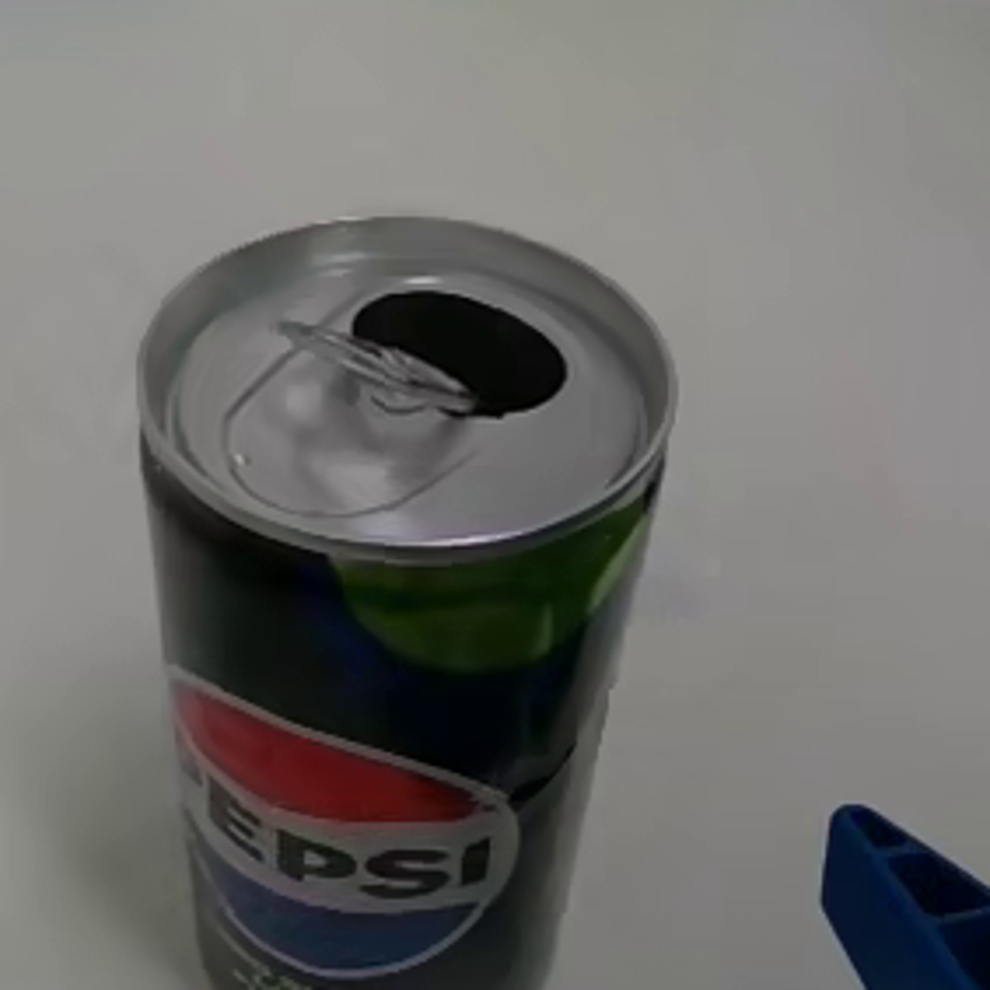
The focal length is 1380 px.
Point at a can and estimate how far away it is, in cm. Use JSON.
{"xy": [407, 645], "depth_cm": 12.3}
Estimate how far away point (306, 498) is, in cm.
12.5
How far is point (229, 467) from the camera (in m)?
0.128
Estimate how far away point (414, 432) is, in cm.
13.1
